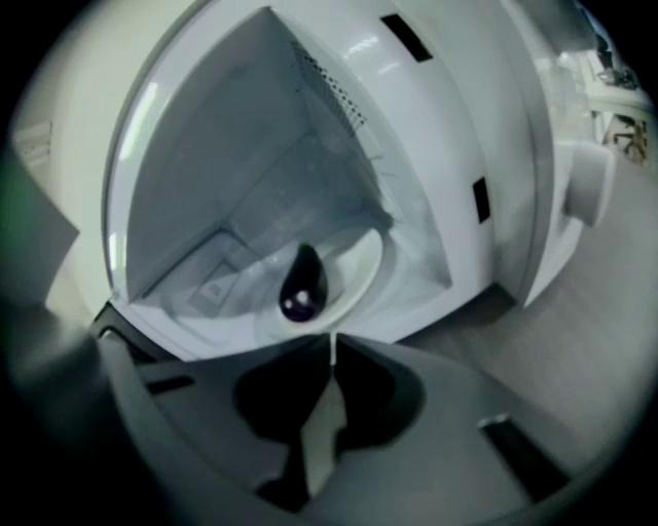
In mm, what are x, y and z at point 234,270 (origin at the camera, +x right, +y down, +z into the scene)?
(-209, 23, 303)

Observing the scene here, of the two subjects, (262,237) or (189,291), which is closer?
(189,291)

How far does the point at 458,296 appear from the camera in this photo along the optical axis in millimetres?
91

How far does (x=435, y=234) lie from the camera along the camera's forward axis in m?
0.069

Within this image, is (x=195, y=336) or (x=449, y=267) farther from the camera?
(x=195, y=336)

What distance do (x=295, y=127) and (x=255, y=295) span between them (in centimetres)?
32.4

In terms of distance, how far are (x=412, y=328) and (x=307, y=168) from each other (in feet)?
0.983

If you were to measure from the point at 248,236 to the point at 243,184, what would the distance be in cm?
12.6

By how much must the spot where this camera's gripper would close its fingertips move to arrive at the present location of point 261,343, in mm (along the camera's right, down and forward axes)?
(-88, 60, 78)

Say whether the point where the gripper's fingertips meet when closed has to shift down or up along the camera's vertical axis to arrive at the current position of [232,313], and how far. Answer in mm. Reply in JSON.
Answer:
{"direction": "down", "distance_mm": 43}

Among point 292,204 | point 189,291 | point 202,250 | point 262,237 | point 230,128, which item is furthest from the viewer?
point 262,237

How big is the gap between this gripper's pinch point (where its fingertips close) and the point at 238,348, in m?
0.175

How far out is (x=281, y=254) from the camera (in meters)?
0.374

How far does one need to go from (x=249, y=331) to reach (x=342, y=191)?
304mm

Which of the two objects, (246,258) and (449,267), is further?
(246,258)

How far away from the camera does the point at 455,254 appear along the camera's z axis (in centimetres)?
7.1

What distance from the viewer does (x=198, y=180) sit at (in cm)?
16.4

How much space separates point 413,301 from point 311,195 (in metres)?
0.275

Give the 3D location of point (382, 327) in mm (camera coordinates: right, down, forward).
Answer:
(38, 50, 106)

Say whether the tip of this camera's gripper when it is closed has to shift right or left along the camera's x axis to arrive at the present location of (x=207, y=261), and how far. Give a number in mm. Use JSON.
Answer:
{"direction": "left", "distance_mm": 227}

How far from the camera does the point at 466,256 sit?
0.237 ft

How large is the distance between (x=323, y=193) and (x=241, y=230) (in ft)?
0.685

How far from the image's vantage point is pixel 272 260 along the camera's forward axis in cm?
37.7

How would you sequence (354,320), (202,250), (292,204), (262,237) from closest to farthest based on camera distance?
(354,320) < (202,250) < (292,204) < (262,237)

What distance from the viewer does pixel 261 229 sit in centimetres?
33.4

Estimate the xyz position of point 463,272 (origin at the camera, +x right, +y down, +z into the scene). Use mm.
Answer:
(81, 8, 79)

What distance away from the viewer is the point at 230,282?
0.928 ft
